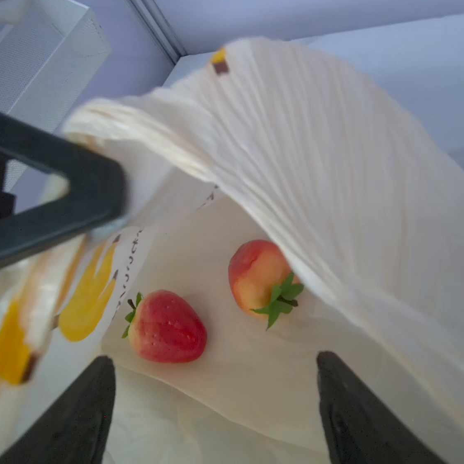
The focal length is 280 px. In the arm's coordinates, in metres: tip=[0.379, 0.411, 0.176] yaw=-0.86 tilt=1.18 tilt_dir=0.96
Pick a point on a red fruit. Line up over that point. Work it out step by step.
Red fruit: at (165, 332)
Where the gripper would land: (321, 398)
Offset right in the image ≈ -0.110 m
Offset up in the image ≈ 0.049 m
Image right, in the arm's axes = (cos(yaw), sin(yaw)) = (cos(-0.86), sin(-0.86)) = (0.652, -0.758)
Image up, in the arm's axes = (-sin(yaw), cos(yaw)) = (0.758, 0.652)
Move = offset right * image right + offset up * image up = -0.110 * (0.652, -0.758) + 0.049 * (0.758, 0.652) = (-0.035, 0.115) m
New position = tip + move = (0.379, 0.411) + (-0.035, 0.115) = (0.344, 0.526) m
Length of the move = sqrt((-0.035)^2 + 0.115^2) = 0.120 m
Lined up before moving (within 0.02 m)? 0.120 >= 0.02, so no
